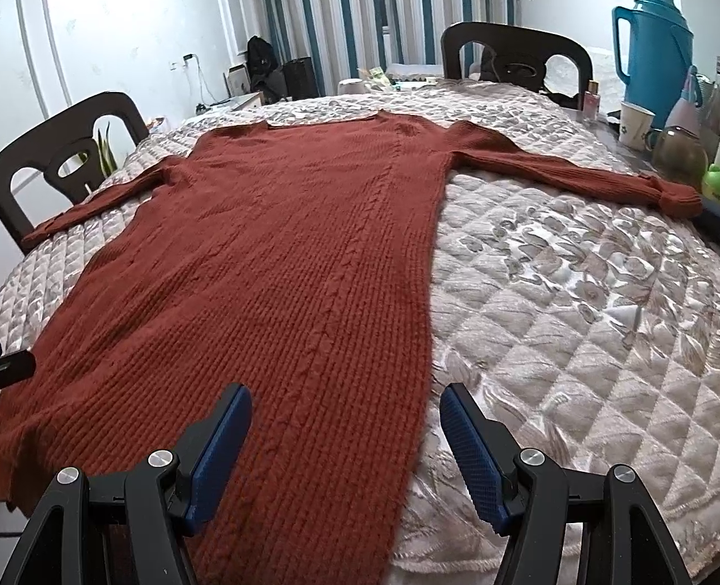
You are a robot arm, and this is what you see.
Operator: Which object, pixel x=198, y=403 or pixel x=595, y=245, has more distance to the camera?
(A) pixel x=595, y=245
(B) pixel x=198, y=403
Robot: (A)
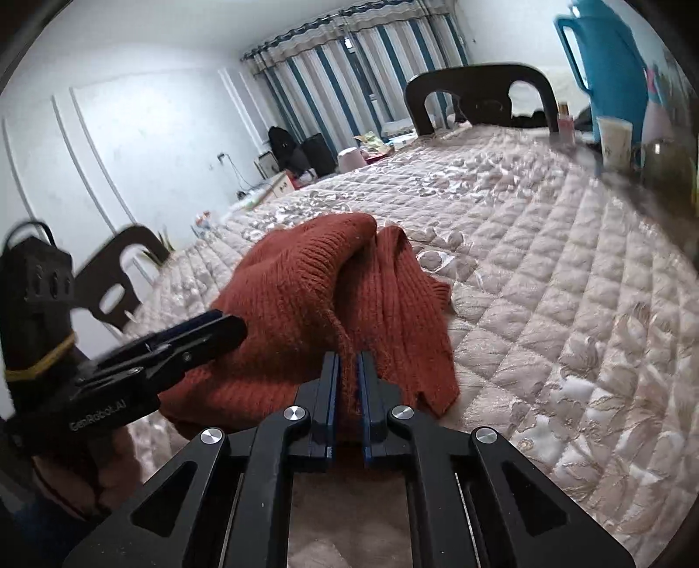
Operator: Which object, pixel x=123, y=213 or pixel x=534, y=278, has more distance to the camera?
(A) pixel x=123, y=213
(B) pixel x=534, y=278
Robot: (A)
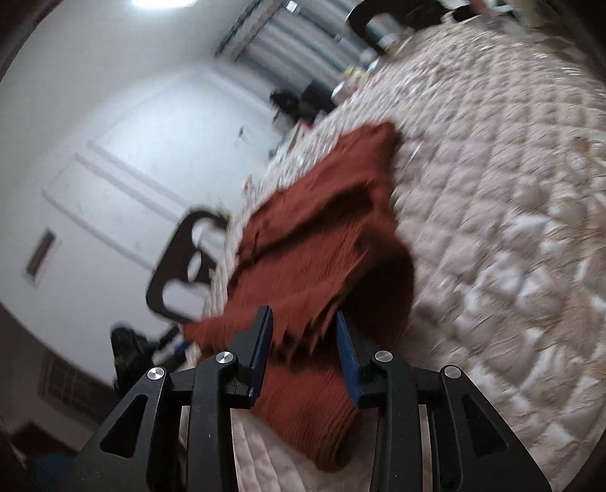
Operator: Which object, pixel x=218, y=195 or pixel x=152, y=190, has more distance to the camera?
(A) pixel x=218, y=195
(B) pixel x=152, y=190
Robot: (A)
